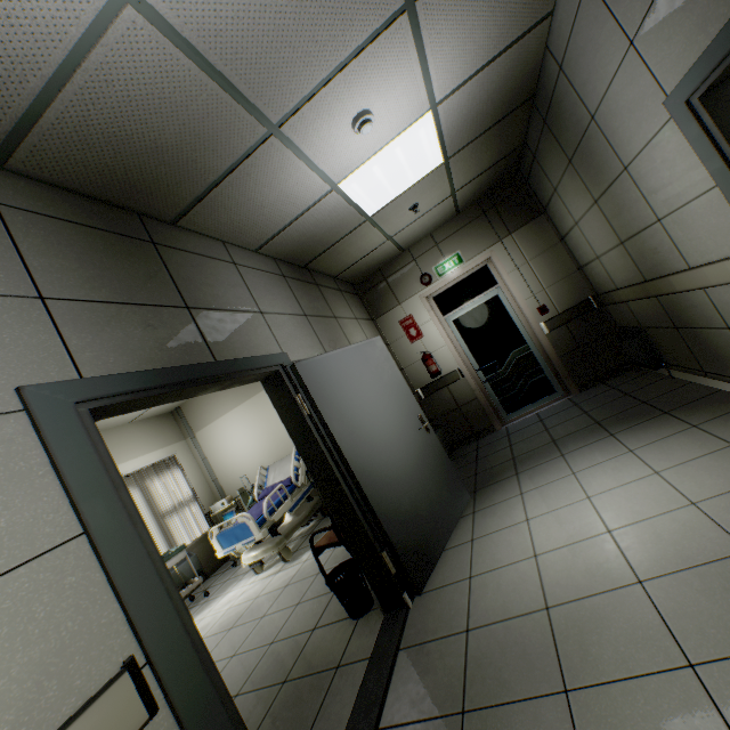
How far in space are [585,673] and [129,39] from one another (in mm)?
3332

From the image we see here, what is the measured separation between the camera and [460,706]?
179cm

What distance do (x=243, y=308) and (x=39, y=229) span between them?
1.32m

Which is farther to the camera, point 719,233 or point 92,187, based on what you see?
point 719,233

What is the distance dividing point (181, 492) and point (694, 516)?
7.60m

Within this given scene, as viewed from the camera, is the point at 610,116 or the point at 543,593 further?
the point at 610,116

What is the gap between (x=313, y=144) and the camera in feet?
8.53

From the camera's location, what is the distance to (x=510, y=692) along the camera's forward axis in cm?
172

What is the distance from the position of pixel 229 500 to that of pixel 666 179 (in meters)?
7.24

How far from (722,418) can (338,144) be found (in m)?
3.70

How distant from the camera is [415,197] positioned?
4.33 m

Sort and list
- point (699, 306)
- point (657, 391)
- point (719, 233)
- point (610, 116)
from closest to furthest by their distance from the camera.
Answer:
1. point (719, 233)
2. point (610, 116)
3. point (699, 306)
4. point (657, 391)

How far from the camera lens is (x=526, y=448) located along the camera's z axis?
4500 mm

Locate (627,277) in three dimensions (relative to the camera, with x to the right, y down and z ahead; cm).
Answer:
(283, -94, 392)

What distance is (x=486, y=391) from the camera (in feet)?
19.7

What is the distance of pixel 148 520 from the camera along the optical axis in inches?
251

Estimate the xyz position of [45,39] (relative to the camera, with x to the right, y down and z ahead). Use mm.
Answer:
(-1188, -1209, 1355)

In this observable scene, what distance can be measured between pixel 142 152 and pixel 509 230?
503 centimetres

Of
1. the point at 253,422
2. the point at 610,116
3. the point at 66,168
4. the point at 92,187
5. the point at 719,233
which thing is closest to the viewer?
the point at 66,168

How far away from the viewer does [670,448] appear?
2.90 metres

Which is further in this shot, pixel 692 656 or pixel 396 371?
pixel 396 371

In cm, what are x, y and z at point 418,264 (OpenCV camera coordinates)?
(88, -167, 604)

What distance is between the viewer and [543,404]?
5.77 m
